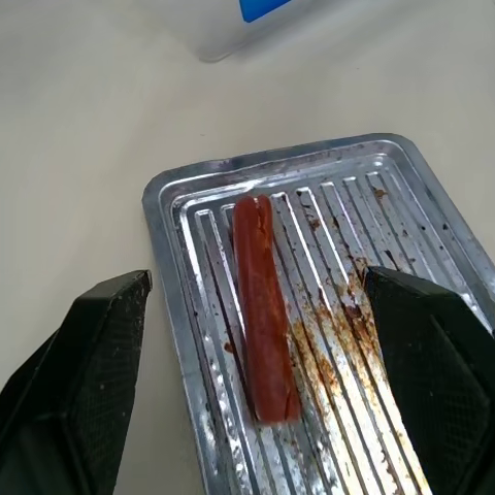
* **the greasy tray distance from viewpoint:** 19.2 centimetres
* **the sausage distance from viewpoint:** 14.6 centimetres
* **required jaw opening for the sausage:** 1.6 centimetres
